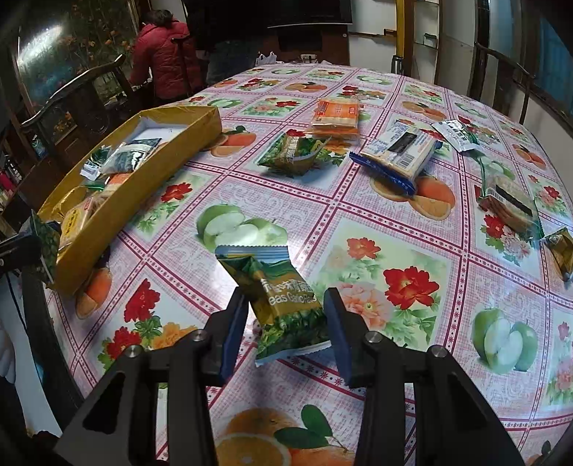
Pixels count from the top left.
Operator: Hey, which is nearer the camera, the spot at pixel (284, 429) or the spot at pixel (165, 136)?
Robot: spot at pixel (284, 429)
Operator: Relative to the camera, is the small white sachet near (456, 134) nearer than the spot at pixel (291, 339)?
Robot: No.
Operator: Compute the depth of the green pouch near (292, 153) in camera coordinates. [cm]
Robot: 19.6
